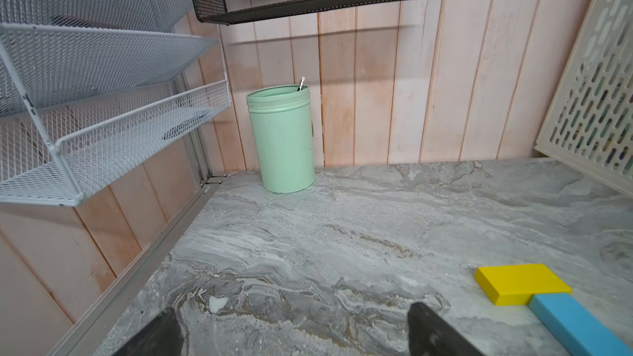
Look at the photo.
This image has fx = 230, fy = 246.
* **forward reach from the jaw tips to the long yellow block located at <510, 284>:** 88 millimetres
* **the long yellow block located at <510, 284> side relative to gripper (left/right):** Right
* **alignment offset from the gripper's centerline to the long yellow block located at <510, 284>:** 197 millimetres to the right, then 87 millimetres down
